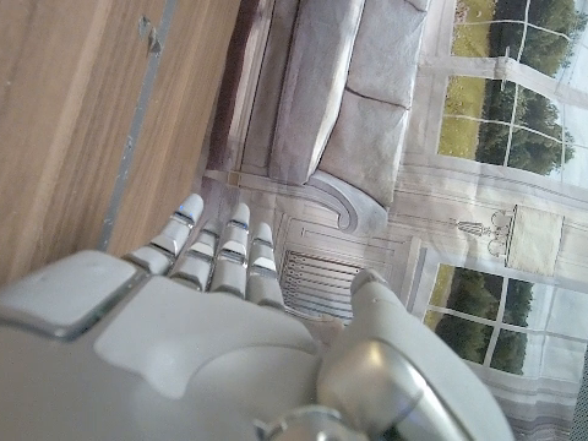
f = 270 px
Tell me whether the point at column 297, row 74 is closer to the camera than the point at column 123, row 181. No.
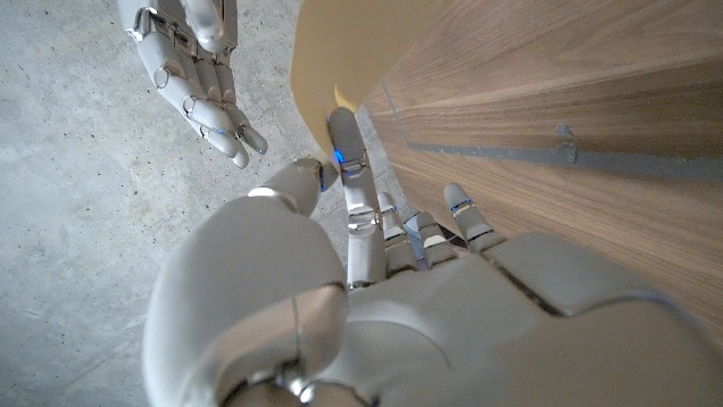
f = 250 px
Tell me whether the point at column 498, row 140 is closer to the camera than the point at column 254, row 99. Yes.
